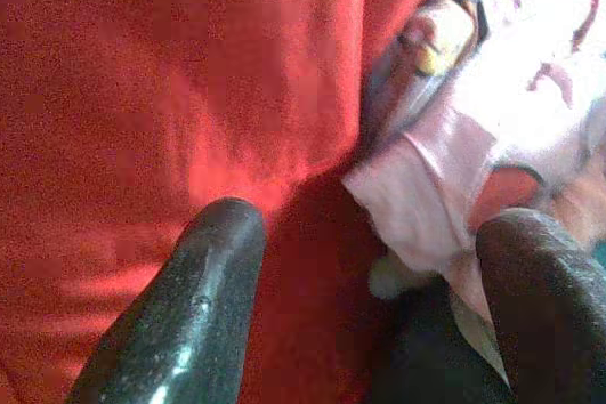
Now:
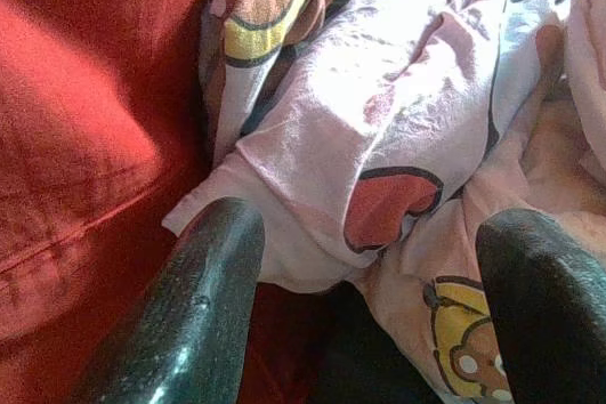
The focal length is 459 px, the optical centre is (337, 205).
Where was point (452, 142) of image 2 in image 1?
[555, 153]
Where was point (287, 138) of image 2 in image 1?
[442, 132]
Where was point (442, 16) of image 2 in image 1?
[549, 65]
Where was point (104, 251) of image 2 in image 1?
[309, 195]
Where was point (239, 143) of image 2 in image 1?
[405, 132]
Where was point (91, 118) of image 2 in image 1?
[354, 93]
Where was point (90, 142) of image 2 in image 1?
[347, 109]
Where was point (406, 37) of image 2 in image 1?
[525, 75]
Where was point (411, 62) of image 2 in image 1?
[527, 93]
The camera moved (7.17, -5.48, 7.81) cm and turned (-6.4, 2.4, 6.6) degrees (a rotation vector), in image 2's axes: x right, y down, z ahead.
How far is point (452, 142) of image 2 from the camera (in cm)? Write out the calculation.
Same point in image 1: (555, 153)
Lens distortion: small
Corrected for the turn = (555, 153) rotated by (6.4, -2.4, -6.6) degrees = (526, 78)
Shift in x = 526 − 452 = 74 px
Pixels from centre = 526 − 337 = 189 px
Depth = (focal length × move right − pixels from centre × move ahead) / shift = (459 × 7.17 − 189 × 7.81) / 74 = (3291.03 − 1476.09) / 74 = 1814.94 / 74 = 24.5 cm
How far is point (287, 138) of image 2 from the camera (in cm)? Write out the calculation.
Same point in image 1: (442, 132)
Lens distortion: small
Corrected for the turn = (442, 132) rotated by (6.4, -2.4, -6.6) degrees = (412, 68)
Shift in x = 412 − 287 = 125 px
Pixels from centre = 412 − 337 = 75 px
Depth = (focal length × move right − pixels from centre × move ahead) / shift = (459 × 7.17 − 75 × 7.81) / 125 = (3291.03 − 585.75) / 125 = 2705.28 / 125 = 21.6 cm
